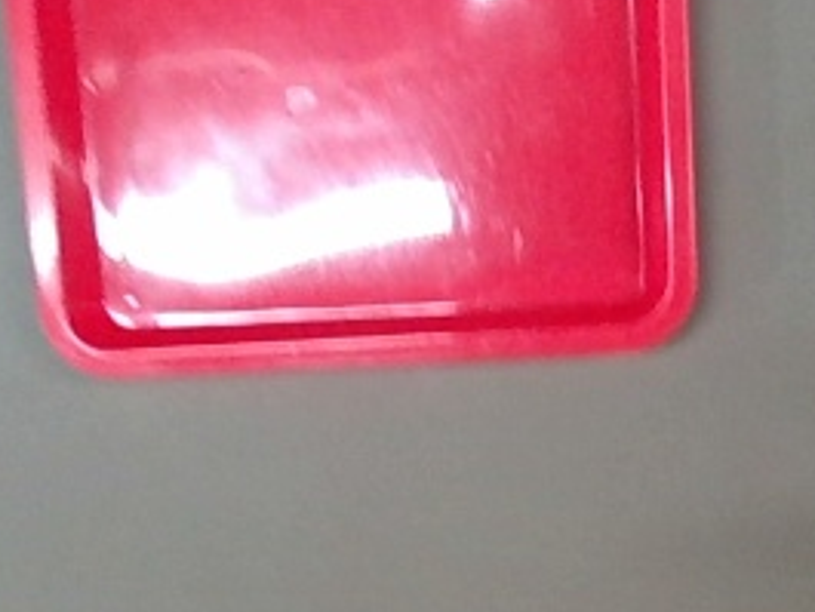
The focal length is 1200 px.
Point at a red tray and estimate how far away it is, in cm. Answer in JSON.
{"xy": [352, 66], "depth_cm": 60.7}
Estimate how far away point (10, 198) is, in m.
0.623
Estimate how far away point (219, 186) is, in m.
0.618
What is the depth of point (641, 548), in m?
0.643
